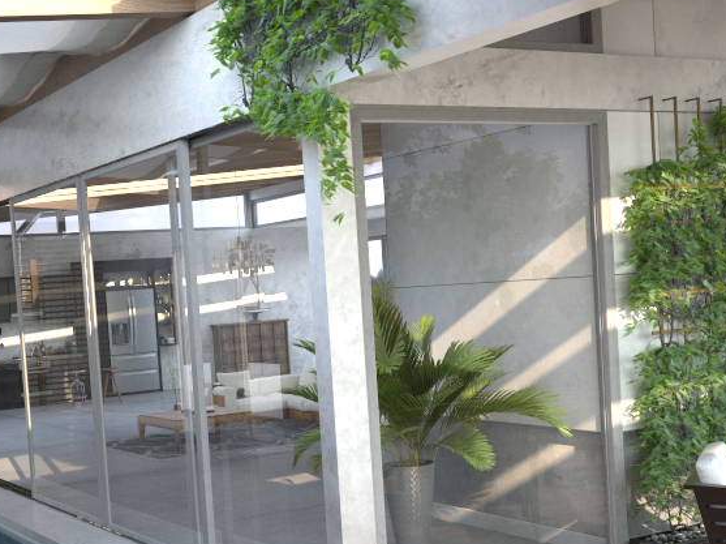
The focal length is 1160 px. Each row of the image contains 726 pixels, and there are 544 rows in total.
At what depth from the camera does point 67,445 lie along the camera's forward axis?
30.7 feet

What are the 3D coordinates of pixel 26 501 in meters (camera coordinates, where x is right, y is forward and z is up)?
(-3.03, 10.11, -2.06)

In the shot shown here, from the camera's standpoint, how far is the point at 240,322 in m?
6.88

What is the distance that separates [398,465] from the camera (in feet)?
20.2

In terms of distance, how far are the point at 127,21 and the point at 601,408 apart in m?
3.87

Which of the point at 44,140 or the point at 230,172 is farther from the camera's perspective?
the point at 44,140

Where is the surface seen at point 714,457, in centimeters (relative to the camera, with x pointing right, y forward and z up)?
(174, 587, -92)

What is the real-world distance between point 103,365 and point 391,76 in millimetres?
3939

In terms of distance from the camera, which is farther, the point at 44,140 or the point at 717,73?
the point at 44,140

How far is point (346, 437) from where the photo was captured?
591 centimetres

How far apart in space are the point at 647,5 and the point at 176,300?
11.2ft

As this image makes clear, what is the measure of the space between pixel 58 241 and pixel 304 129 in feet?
14.0

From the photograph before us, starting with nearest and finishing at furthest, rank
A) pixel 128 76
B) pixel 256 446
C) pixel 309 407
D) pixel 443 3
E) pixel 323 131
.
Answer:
pixel 443 3 < pixel 323 131 < pixel 309 407 < pixel 256 446 < pixel 128 76

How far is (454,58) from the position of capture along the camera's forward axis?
6407 mm

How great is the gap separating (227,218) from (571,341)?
2.15m

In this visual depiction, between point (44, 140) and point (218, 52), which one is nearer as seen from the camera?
point (218, 52)

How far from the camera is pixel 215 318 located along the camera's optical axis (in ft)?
23.5

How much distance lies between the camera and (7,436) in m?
15.4

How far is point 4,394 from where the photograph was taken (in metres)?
19.4

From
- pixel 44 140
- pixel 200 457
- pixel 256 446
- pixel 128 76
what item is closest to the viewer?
pixel 256 446

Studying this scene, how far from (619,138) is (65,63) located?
4.27 metres

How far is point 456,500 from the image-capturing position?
6.36 metres

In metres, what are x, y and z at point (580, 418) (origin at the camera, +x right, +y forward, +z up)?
(1.27, 6.90, -0.86)
